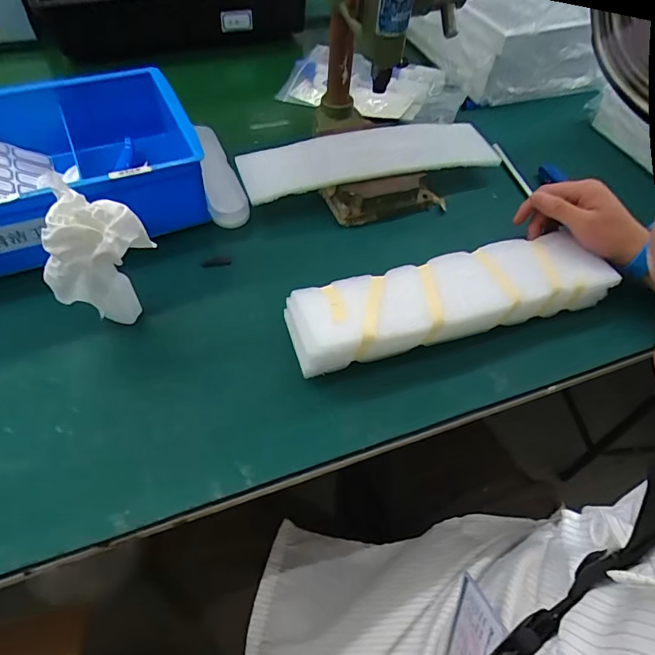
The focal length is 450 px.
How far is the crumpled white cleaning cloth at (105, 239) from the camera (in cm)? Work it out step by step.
Opposite edges: (45, 175), (132, 323)
True span ≈ 14.7 cm
Span in the image = √((132 − 45)² + (323 − 175)²) = 172 px
Distance from the camera = focal length × true span ÷ span in the image = 450 × 14.7 ÷ 172 = 38.5 cm
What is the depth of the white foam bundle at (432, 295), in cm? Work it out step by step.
Opposite edges: (290, 338), (600, 259)
True span ≈ 31.7 cm
Span in the image = √((600 − 290)² + (338 − 259)²) = 320 px
Distance from the camera = focal length × true span ÷ span in the image = 450 × 31.7 ÷ 320 = 44.6 cm
